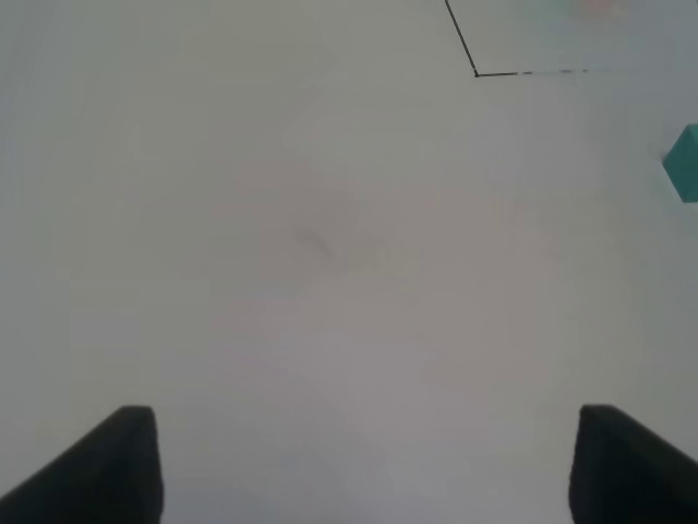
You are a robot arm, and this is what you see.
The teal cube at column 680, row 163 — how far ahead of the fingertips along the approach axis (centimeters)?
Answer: 35.5 cm
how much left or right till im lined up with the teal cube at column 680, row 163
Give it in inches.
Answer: right 8.9 in
